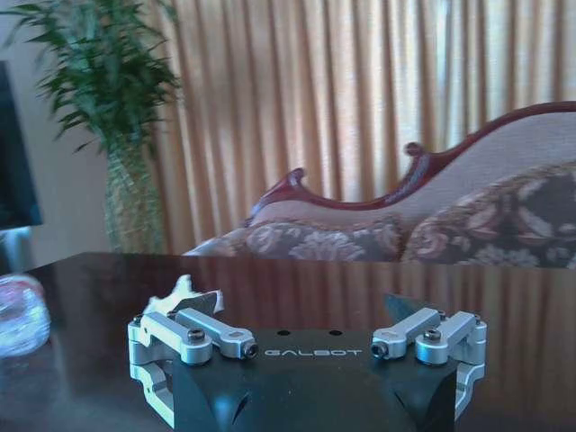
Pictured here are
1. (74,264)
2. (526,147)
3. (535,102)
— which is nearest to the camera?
(74,264)

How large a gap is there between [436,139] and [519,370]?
196.4 cm

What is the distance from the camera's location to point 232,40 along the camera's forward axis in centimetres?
234.7

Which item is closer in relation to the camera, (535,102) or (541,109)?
(541,109)

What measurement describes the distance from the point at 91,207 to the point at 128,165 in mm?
970

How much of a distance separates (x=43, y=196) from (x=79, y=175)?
1.066 feet

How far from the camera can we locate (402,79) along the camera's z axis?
200.2 centimetres

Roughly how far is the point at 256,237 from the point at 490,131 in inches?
43.11

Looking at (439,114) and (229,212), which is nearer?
(439,114)

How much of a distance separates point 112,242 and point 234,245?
0.900 m

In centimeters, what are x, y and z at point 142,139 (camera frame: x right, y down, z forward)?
(-83.0, -45.9, 206.2)

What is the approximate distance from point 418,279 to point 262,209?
1.442 m

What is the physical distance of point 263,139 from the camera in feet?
7.951

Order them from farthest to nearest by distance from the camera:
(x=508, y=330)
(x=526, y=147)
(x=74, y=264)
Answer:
(x=526, y=147) → (x=74, y=264) → (x=508, y=330)

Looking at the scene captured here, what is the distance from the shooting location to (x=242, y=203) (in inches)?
102.51

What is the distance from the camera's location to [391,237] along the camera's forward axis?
4.777ft

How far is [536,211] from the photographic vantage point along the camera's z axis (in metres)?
1.196

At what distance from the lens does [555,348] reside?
285 millimetres

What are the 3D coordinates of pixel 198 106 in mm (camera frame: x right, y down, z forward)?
(-617, -805, 2536)

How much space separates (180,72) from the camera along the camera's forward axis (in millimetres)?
2524

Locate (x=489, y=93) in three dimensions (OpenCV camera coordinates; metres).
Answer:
(1.115, -0.680, 1.901)

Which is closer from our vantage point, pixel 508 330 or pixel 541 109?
pixel 508 330

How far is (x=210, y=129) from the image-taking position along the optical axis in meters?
2.541
